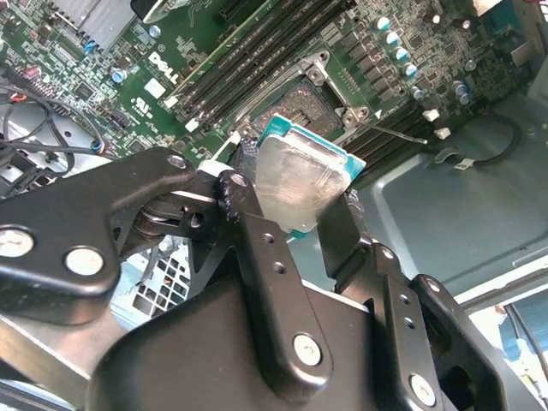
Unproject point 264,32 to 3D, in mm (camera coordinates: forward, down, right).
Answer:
(242, -122, -6)

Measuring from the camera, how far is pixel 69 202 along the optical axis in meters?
0.069

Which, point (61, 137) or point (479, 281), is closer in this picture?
point (479, 281)

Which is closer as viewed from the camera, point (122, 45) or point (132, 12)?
point (132, 12)

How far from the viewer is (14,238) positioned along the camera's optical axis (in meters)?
0.056

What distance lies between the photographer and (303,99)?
10.58 inches

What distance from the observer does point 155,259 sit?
0.950 feet

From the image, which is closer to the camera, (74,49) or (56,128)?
(74,49)

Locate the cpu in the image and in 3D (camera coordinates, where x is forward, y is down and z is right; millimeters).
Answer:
[300, 183], at (146, -9, 12)

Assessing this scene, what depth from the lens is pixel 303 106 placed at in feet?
0.892

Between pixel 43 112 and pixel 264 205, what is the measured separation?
24.4cm

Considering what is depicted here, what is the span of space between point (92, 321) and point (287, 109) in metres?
0.238

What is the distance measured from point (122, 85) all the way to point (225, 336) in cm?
25.9

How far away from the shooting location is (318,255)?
1.015ft

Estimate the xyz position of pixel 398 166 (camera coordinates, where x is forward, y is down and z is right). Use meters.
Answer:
(0.305, -0.034, 0.114)

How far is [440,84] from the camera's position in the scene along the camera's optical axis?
26.3cm

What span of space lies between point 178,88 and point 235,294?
0.723 ft

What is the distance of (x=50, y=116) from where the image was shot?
275mm
